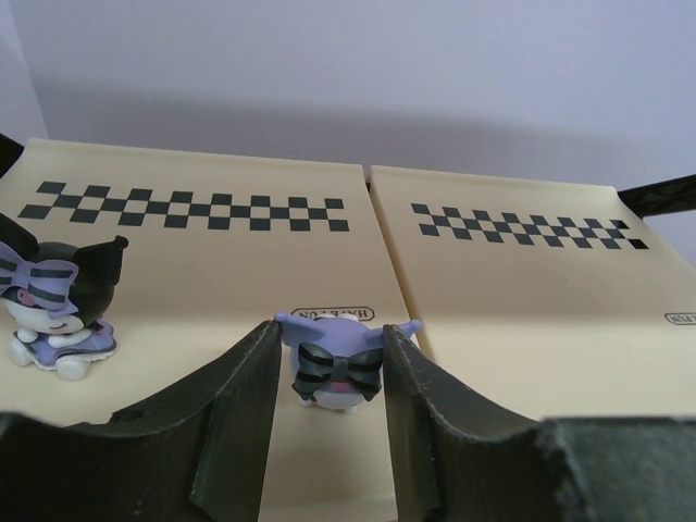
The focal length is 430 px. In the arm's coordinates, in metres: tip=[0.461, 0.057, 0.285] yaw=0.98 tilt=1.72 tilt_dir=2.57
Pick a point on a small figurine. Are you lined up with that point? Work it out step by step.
Small figurine: at (57, 285)
Spot straight below the gripper: (331, 334)
Offset right in the picture ~ -0.093 m
Offset up in the picture ~ 0.005 m
Picture right, in the arm's axes = (cos(yaw), sin(yaw)) = (cos(0.98), sin(0.98)) = (0.557, 0.830)
Picture up, in the arm's axes = (-sin(yaw), cos(yaw)) = (-0.830, 0.557)
Move = offset right * picture right + offset up * picture up = -0.093 * (0.557, 0.830) + 0.005 * (-0.830, 0.557) = (-0.056, -0.074) m
New position = tip + move = (0.461, 0.057) + (-0.056, -0.074) = (0.405, -0.017) m
Distance to move = sqrt((-0.056)**2 + (-0.074)**2) = 0.093 m
Lined up (within 0.02 m)? 0.093 >= 0.02, so no
